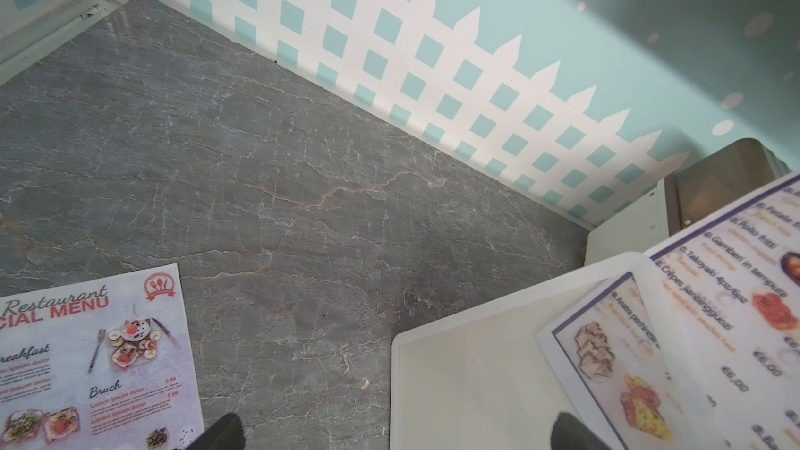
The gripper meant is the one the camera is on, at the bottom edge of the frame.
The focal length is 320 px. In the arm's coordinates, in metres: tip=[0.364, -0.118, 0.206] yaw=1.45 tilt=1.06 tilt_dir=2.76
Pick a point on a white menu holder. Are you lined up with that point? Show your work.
White menu holder: pixel (463, 441)
Going straight down, the gripper lands at: (292, 446)
Error right in the picture ≈ 0.105 m
Error up in the picture ≈ 0.002 m
Picture right, in the arm's axes = (cos(yaw), sin(yaw)) = (cos(1.45), sin(1.45)) = (0.121, 0.993)
Picture up, in the arm's axes = (-sin(yaw), cos(yaw)) = (-0.993, 0.121)
Move = error right * picture right + error up * picture up = 0.105 * (0.121, 0.993) + 0.002 * (-0.993, 0.121) = (0.011, 0.105) m
Goal = tip + move = (0.364, -0.118) + (0.011, 0.105) = (0.375, -0.013) m
Length of the move = sqrt(0.011^2 + 0.105^2) = 0.106 m
Lined up (within 0.02 m)? 0.106 >= 0.02, so no
